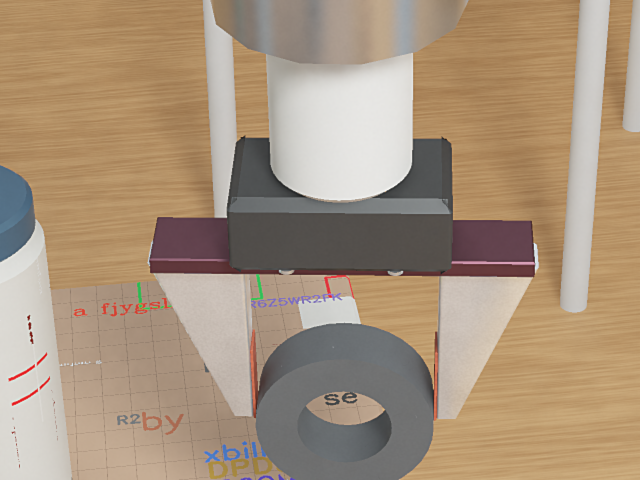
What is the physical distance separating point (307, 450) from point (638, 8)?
1.621 meters

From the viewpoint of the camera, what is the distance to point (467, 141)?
2270 millimetres

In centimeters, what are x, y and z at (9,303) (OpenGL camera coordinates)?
(-11.0, -2.2, -67.6)

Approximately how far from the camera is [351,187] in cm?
57.2

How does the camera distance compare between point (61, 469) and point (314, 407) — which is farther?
point (314, 407)

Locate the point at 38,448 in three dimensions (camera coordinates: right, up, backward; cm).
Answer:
(-10.5, -7.8, -71.7)

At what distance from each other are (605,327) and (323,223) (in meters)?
1.410

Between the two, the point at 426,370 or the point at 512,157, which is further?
the point at 512,157

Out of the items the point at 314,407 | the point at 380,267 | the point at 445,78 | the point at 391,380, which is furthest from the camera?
the point at 445,78

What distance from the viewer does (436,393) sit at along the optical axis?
2.099 ft

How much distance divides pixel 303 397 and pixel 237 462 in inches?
5.83

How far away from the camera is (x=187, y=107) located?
2348 millimetres

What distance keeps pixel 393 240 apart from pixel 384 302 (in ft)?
4.655

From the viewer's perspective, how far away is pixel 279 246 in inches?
23.16

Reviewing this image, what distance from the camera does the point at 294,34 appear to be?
1.721 feet

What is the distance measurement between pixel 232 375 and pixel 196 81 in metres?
1.785

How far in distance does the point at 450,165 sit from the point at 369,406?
23.0 centimetres

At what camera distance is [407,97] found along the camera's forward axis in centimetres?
56.8

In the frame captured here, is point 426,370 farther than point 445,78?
No

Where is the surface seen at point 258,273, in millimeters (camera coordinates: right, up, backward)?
(-19, -11, -605)

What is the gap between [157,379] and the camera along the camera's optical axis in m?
0.825

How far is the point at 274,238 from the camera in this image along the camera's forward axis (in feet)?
1.925

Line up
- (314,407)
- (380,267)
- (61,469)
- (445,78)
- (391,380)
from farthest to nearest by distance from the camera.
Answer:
(445,78)
(314,407)
(61,469)
(391,380)
(380,267)
